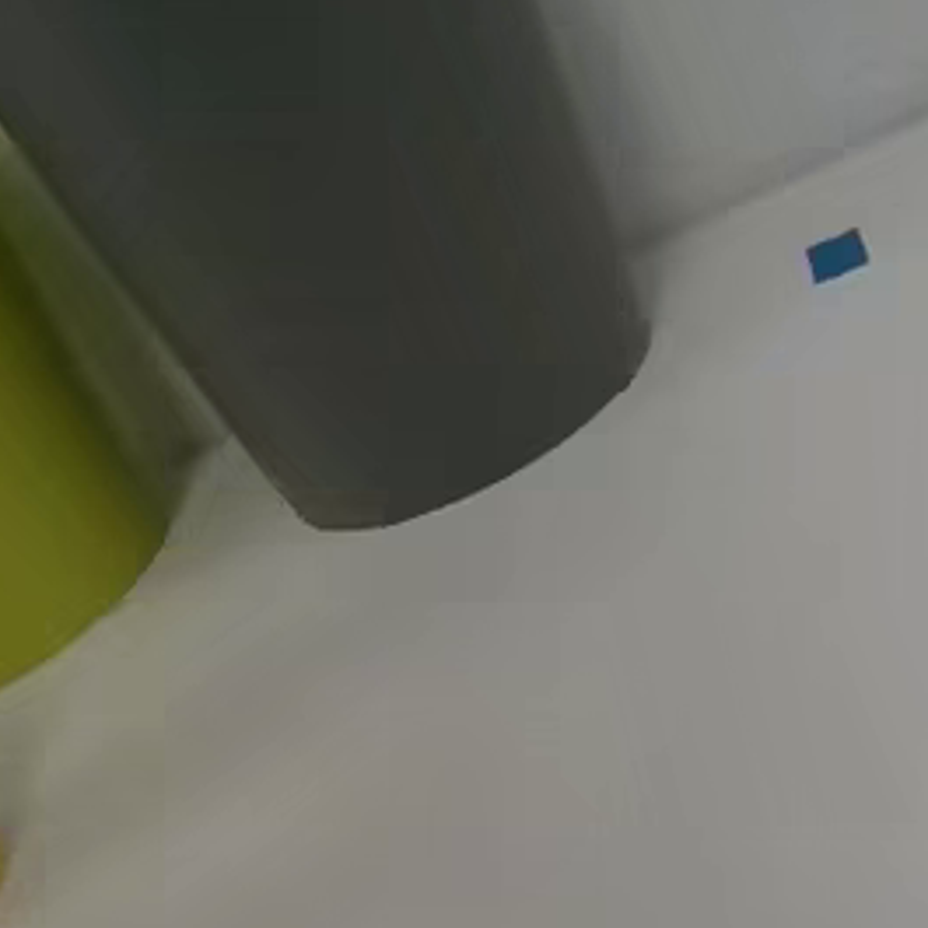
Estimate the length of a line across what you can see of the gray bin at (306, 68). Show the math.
Actual span ~ 16.2 cm
Opposite edges: (125, 279), (537, 20)
Apparent span = sqrt((537 - 125)**2 + (279 - 20)**2) = 487 px
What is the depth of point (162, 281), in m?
0.464
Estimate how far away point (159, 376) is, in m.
0.670
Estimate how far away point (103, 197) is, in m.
0.447
